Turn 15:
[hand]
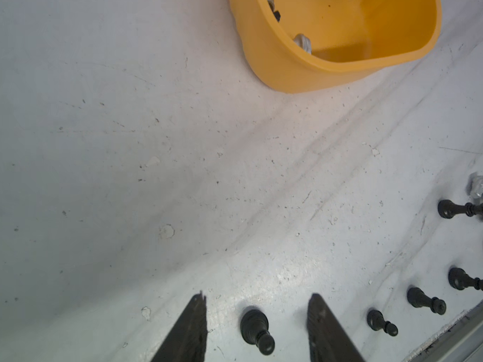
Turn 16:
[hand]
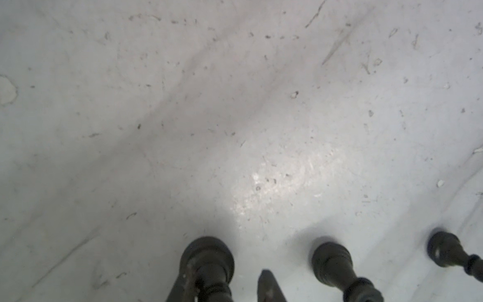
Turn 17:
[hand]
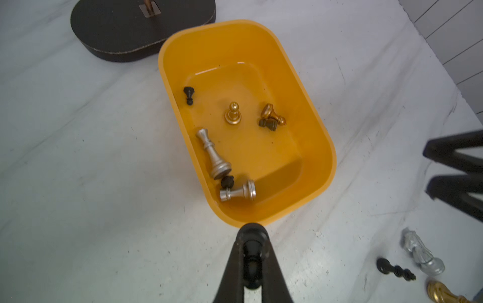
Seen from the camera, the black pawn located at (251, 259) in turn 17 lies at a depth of 8.4 cm.
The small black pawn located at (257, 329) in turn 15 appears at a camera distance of 16.9 cm.
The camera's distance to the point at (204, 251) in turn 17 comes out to 21.3 cm.
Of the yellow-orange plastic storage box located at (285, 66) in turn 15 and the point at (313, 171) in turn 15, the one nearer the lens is the yellow-orange plastic storage box located at (285, 66) in turn 15.
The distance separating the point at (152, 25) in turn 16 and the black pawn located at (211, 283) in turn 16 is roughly 8.3 cm.
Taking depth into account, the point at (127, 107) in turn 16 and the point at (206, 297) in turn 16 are 6.3 cm apart.
